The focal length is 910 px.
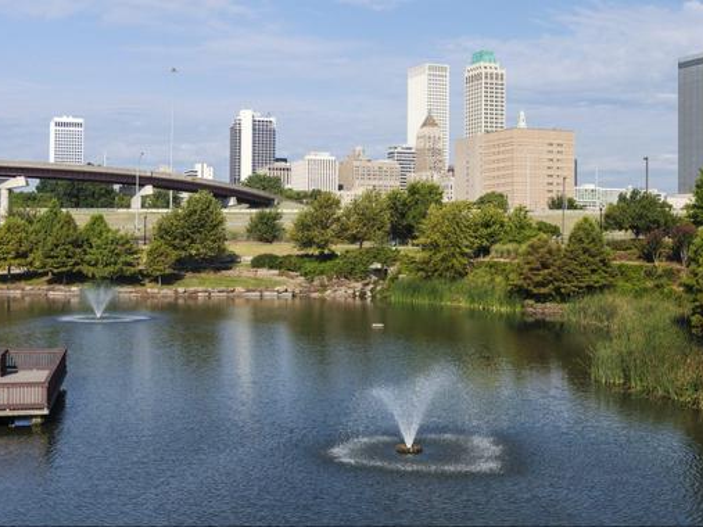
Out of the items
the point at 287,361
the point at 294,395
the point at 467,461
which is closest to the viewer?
the point at 467,461

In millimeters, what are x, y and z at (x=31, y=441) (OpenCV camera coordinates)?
(-11777, 6554, 33509)

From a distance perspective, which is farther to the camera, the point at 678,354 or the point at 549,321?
the point at 549,321

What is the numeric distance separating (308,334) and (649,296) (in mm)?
27462

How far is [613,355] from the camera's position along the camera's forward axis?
45.5m

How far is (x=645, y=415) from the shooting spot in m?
38.4

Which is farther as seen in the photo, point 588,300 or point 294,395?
point 588,300

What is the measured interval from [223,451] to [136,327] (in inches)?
1441

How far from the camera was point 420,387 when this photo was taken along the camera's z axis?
4421 centimetres

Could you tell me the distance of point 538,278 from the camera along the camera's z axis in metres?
76.8

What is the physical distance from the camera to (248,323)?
7068 centimetres

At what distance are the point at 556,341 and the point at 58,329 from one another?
3502 centimetres

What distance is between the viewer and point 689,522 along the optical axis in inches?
1010

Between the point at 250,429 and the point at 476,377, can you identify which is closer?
the point at 250,429

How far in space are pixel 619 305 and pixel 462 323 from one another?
1196 centimetres

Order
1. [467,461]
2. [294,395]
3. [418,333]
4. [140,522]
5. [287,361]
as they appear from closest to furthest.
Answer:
[140,522], [467,461], [294,395], [287,361], [418,333]

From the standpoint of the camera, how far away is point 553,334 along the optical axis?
6412cm

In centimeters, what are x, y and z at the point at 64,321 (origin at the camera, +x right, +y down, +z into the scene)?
(-2233, 448, 7088)

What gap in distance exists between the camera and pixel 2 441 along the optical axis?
3337cm

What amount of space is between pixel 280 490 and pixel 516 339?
3663 cm

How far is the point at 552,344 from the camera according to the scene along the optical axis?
59.2m

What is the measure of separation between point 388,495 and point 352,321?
45.7m

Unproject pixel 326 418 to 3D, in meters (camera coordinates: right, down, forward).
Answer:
(-1.03, 6.38, 37.42)
